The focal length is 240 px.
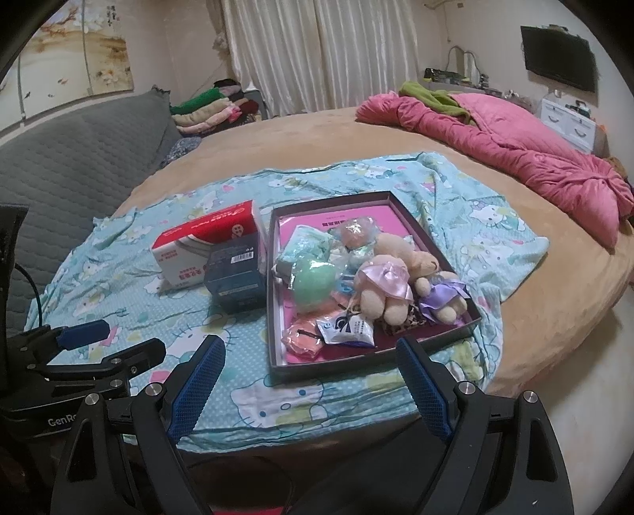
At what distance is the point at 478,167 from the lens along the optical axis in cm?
56.4

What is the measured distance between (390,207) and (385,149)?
40.2 cm

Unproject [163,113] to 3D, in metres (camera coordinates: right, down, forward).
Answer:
(-1.100, -1.163, 1.271)

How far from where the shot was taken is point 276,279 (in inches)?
12.72

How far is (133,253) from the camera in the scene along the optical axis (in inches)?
19.04

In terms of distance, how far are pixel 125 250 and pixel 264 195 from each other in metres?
0.401

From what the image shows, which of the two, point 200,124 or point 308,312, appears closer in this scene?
point 308,312

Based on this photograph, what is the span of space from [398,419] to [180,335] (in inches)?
11.59

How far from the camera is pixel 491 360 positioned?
0.202m

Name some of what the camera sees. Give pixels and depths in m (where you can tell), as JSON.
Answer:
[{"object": "dark tray", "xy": [272, 317], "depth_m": 0.264}, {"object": "grey headboard", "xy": [70, 159]}, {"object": "Hello Kitty sheet", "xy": [119, 269], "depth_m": 0.423}, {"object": "bag", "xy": [315, 281], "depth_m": 0.248}, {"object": "pink quilt", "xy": [507, 146]}, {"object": "white-blue packet", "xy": [349, 327], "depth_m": 0.219}]

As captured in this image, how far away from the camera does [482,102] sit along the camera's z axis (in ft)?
2.277

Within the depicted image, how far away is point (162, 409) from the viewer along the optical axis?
2.46 inches

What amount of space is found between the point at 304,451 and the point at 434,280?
0.234 metres

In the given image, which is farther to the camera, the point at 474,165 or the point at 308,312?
the point at 474,165

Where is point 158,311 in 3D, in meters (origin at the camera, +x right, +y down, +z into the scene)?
(-0.245, 0.063, 0.331)

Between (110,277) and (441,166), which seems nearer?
(110,277)

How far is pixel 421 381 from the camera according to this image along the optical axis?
0.274ft

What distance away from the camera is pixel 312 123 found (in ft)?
3.926
